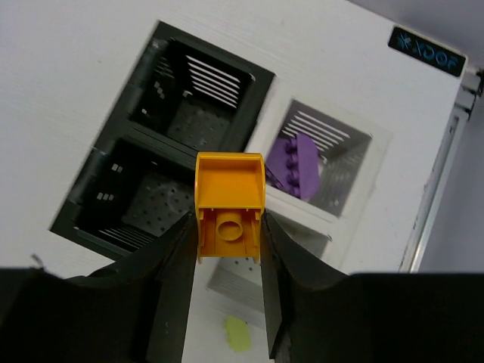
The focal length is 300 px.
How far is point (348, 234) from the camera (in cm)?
23.7
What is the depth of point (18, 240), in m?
0.34
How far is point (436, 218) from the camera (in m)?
0.39
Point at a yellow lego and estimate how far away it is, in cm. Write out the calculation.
Position in the image: (229, 178)
Edge pixels: (229, 255), (230, 152)
Size in pixels = sqrt((230 - 229)^2 + (255 - 152)^2) = 103 px
Real size ≈ 5.1 cm
Distance from the camera = focal length * real size / size in pixels = 300 * 5.1 / 103 = 14.9 cm
